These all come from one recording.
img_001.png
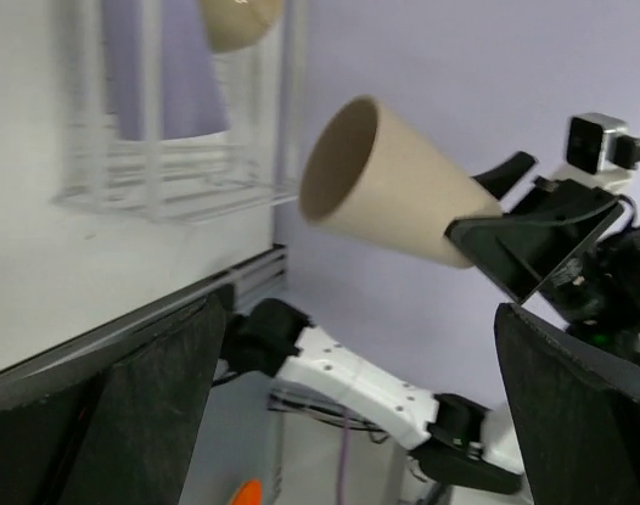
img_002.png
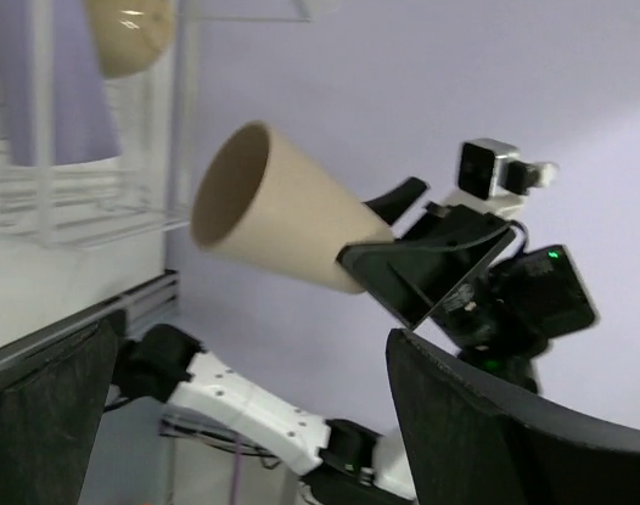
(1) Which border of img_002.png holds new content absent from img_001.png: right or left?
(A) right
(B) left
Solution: A
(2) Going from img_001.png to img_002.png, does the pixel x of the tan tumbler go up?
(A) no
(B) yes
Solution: A
